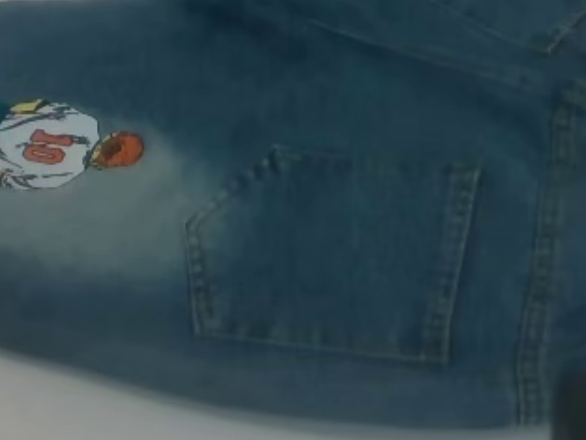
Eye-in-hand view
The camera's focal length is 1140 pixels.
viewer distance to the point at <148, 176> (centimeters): 56.8
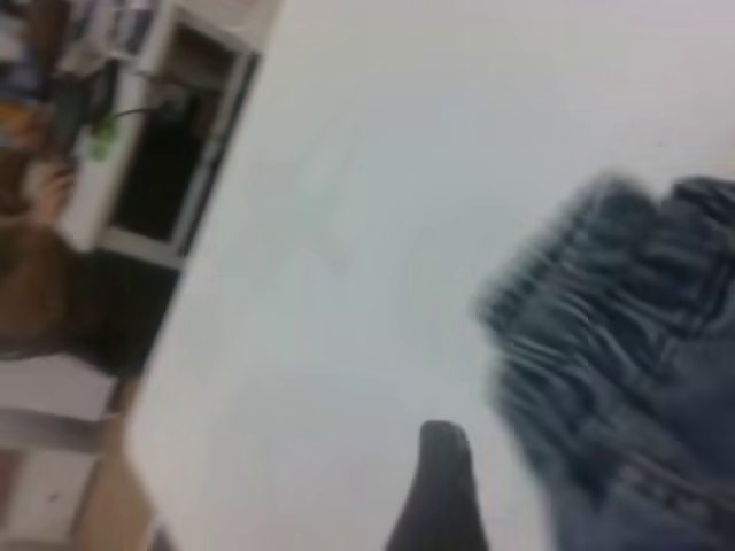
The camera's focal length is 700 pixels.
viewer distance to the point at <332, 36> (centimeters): 58.3
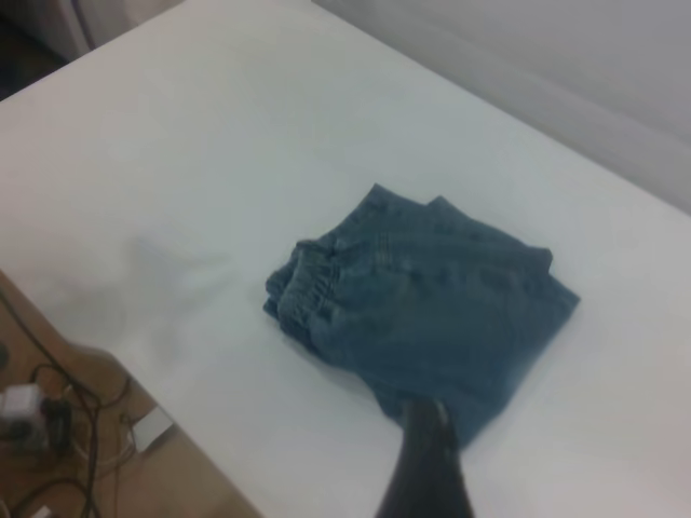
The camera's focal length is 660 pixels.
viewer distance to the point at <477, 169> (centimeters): 80.8
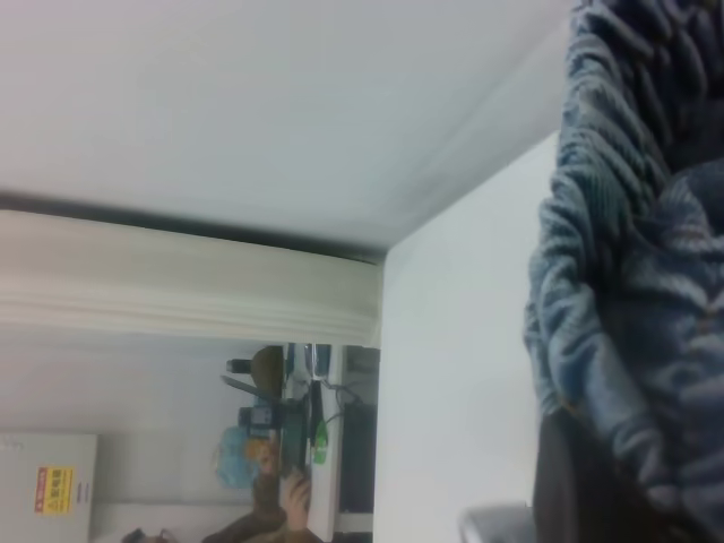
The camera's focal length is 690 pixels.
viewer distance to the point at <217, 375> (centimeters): 281.6
